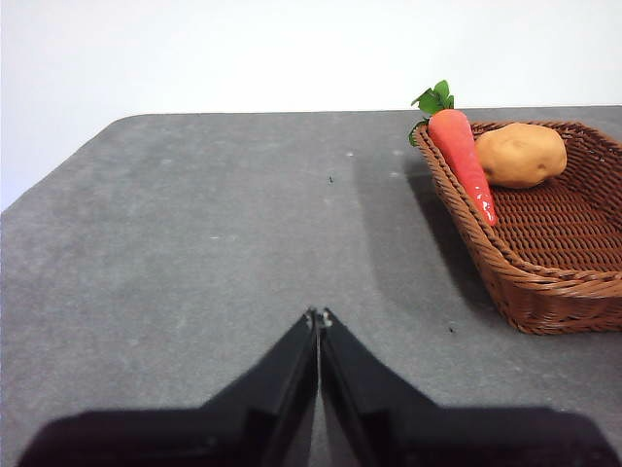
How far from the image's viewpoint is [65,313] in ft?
1.012

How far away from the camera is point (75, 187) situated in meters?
0.486

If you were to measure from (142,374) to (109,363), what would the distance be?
0.025m

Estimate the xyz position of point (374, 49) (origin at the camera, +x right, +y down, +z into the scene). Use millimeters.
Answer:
(89, -292, 700)

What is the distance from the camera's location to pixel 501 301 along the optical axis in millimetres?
288

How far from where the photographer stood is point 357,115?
0.714m

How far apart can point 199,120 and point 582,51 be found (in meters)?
0.625

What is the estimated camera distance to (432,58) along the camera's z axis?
27.94 inches

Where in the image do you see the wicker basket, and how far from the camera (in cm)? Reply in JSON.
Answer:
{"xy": [543, 272], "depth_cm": 24.2}

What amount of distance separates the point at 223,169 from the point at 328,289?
257 mm

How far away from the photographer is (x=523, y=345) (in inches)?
11.11

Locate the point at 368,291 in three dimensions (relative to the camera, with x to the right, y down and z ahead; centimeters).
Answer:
(3.8, 4.3, 32.9)

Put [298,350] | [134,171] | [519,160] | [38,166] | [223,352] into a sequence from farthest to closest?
1. [38,166]
2. [134,171]
3. [519,160]
4. [223,352]
5. [298,350]

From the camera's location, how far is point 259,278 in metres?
0.342

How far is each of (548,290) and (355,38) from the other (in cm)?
56.7

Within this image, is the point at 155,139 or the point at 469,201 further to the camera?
the point at 155,139

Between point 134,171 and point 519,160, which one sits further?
point 134,171

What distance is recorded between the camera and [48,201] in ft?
1.495
